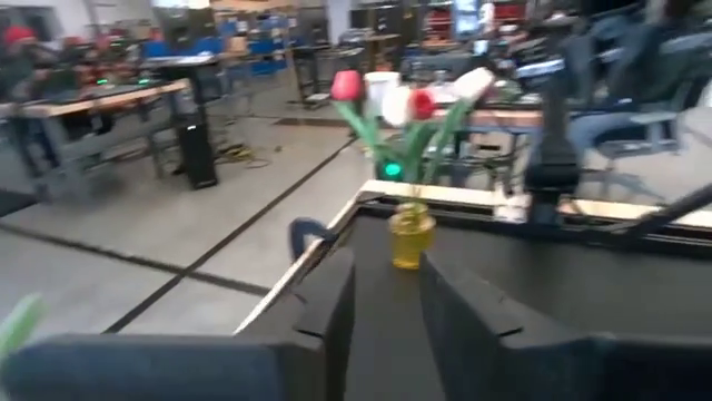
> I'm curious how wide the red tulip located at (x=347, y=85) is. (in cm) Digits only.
4.4
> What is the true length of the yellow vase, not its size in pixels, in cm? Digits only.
11.0
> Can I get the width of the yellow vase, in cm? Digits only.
6.4
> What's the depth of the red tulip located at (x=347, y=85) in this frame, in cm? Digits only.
54.2
